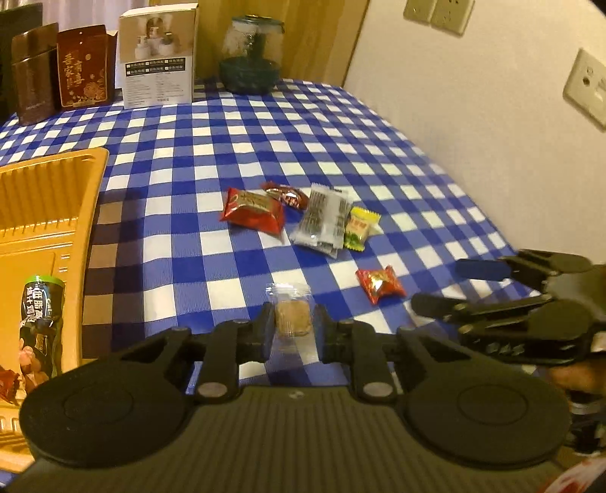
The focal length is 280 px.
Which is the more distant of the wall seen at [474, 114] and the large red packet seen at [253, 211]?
the wall
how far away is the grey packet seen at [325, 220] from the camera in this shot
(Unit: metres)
0.266 metres
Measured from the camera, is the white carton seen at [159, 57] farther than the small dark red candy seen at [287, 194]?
yep
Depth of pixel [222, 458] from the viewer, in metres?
0.039 metres
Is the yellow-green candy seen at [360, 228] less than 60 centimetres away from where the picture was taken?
yep
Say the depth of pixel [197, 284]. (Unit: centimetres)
21.7 centimetres
